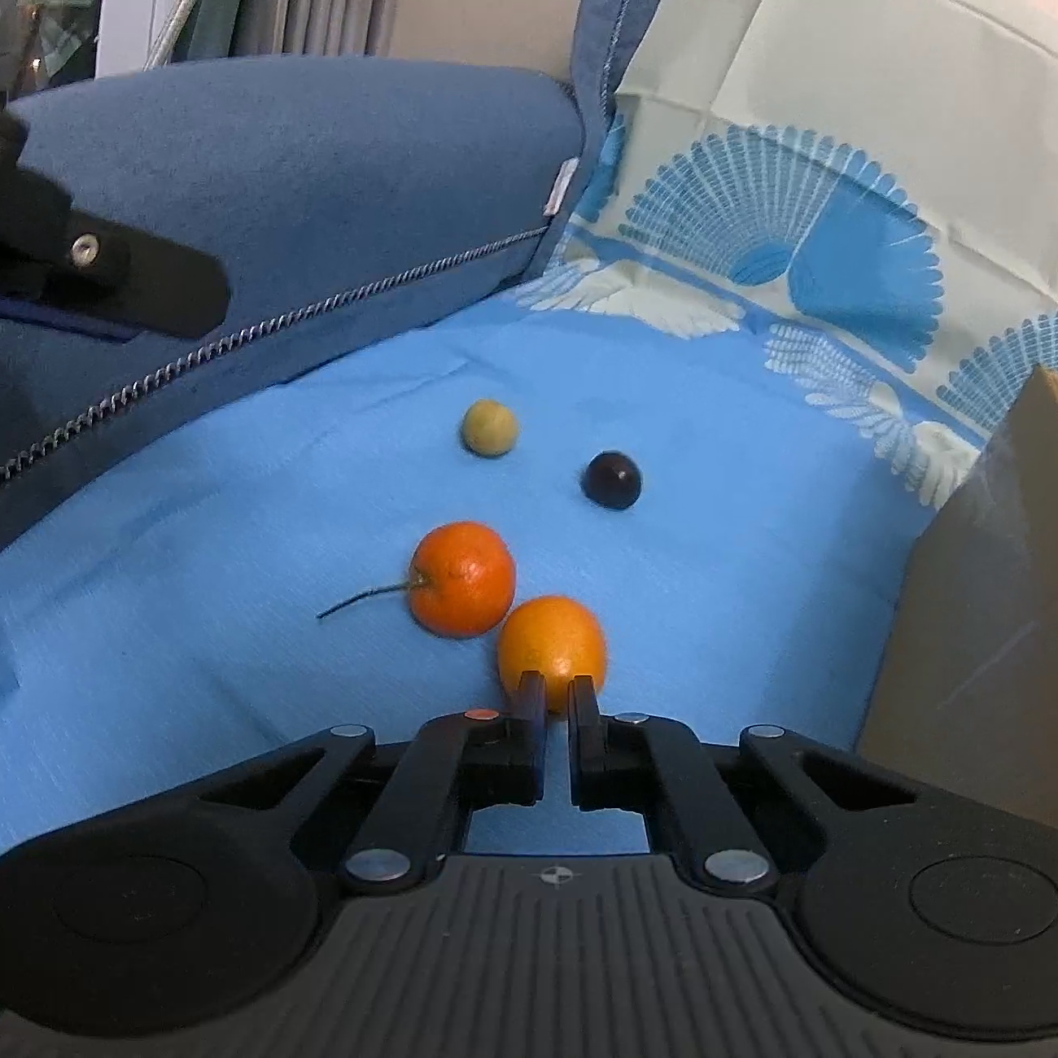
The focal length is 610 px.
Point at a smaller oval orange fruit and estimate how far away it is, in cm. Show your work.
Location: (553, 637)
Endpoints: (497, 654), (606, 654)
Span in the image = 606 - 497 = 109 px
True span ≈ 3.3 cm
Depth = focal length * true span / span in the image = 610 * 3.3 / 109 = 18.5 cm
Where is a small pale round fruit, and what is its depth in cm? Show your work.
Location: (490, 431)
Endpoints: (464, 416), (515, 442)
Span in the image = sqrt((515 - 464)^2 + (442 - 416)^2) = 57 px
True span ≈ 2.7 cm
Depth = focal length * true span / span in the image = 610 * 2.7 / 57 = 28.9 cm
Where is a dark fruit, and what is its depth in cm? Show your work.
Location: (612, 479)
Endpoints: (587, 467), (640, 493)
Span in the image = sqrt((640 - 587)^2 + (493 - 467)^2) = 59 px
True span ≈ 2.6 cm
Depth = focal length * true span / span in the image = 610 * 2.6 / 59 = 26.9 cm
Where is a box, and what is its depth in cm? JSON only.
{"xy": [1046, 681], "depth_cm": 11.2}
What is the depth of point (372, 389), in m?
0.296
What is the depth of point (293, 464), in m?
0.249
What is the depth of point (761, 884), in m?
0.054
